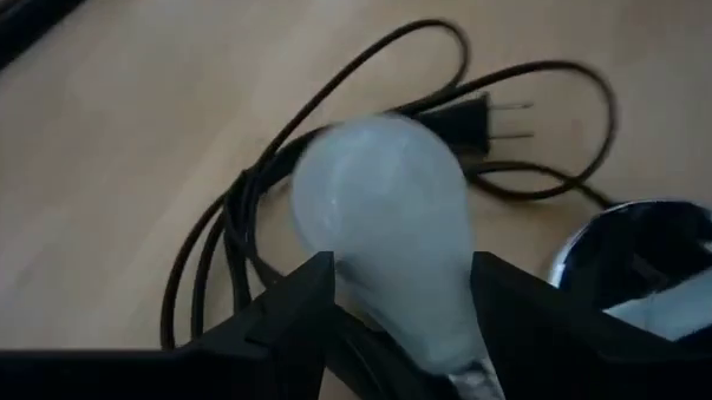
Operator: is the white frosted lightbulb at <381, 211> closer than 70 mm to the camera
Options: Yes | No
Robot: No
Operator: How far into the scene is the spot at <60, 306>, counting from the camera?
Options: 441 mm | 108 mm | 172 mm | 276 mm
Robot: 172 mm
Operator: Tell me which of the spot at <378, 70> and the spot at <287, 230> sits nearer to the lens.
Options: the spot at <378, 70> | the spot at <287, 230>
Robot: the spot at <287, 230>
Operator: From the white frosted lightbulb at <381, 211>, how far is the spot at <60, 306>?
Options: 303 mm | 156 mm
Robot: 156 mm
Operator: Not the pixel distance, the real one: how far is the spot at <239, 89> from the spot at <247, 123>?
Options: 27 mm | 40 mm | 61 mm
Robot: 27 mm
